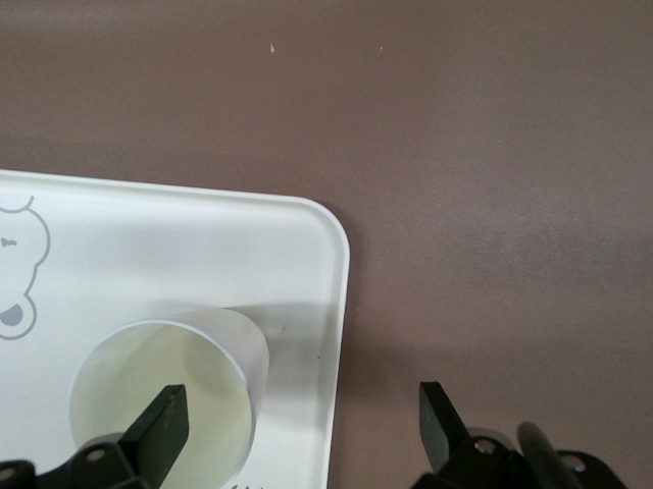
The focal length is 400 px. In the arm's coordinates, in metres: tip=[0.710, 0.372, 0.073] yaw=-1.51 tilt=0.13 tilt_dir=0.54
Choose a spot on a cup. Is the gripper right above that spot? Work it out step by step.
Cup: pixel (148, 362)
Where the gripper would land: (316, 346)
Offset right in the picture ≈ -0.092 m
Offset up in the picture ≈ -0.003 m
Picture right, in the arm's axes = (cos(yaw), sin(yaw)) = (cos(-1.51), sin(-1.51)) = (0.061, -0.998)
Picture up, in the arm's axes = (-sin(yaw), cos(yaw)) = (0.998, 0.061)
Move = offset right · picture right + offset up · picture up = -0.092 · (0.061, -0.998) + (-0.003) · (0.998, 0.061) = (-0.009, 0.092) m
Target = tip + move = (0.710, 0.372) + (-0.009, 0.092) = (0.701, 0.464) m
Length of the move = √((-0.009)² + 0.092²) = 0.092 m
Lined up (within 0.02 m)? 0.092 ≥ 0.02, so no
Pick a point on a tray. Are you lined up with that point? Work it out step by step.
Tray: pixel (100, 255)
Where the gripper would land: (316, 346)
Offset right in the picture ≈ -0.132 m
Offset up in the picture ≈ 0.056 m
Picture right, in the arm's axes = (cos(yaw), sin(yaw)) = (cos(-1.51), sin(-1.51)) = (0.061, -0.998)
Picture up, in the arm's axes = (-sin(yaw), cos(yaw)) = (0.998, 0.061)
Move = offset right · picture right + offset up · picture up = -0.132 · (0.061, -0.998) + 0.056 · (0.998, 0.061) = (0.048, 0.135) m
Target = tip + move = (0.710, 0.372) + (0.048, 0.135) = (0.758, 0.507) m
Length of the move = √(0.048² + 0.135²) = 0.143 m
Lined up (within 0.02 m)? 0.143 ≥ 0.02, so no
